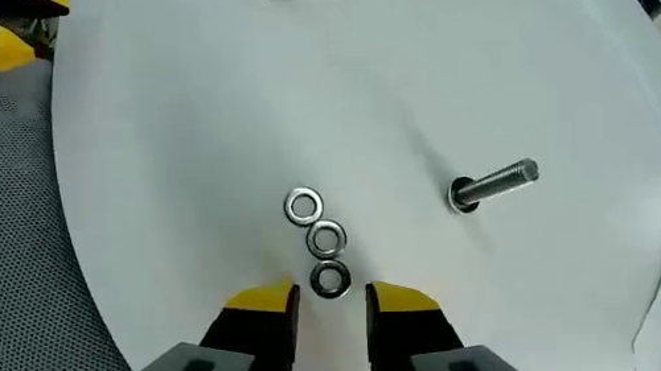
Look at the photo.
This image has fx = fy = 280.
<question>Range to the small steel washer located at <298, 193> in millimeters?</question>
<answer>138</answer>
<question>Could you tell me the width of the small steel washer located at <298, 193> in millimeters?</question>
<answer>19</answer>
